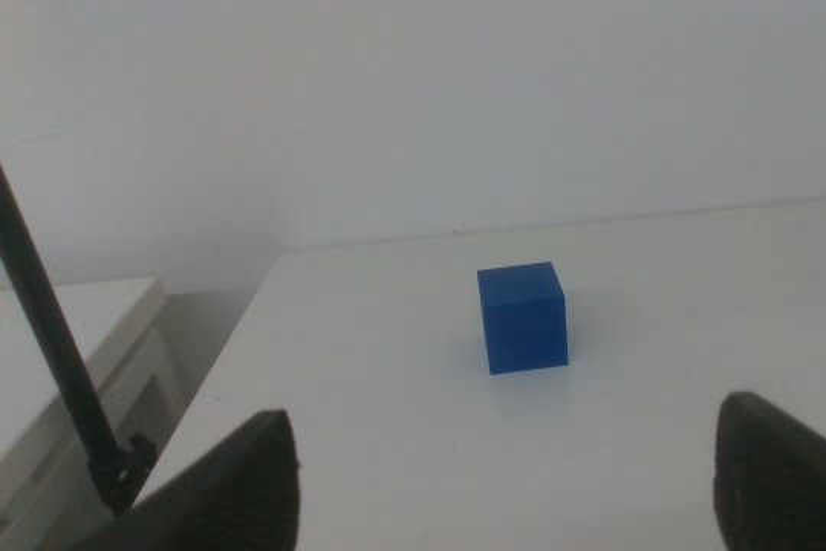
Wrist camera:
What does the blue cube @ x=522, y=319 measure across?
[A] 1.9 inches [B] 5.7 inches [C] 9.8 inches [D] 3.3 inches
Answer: A
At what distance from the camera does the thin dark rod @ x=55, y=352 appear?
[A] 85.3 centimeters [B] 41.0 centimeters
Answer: B
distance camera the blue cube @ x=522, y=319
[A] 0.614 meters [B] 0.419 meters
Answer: B
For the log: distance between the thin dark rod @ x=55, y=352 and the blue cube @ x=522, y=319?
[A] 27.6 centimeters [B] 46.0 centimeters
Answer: A
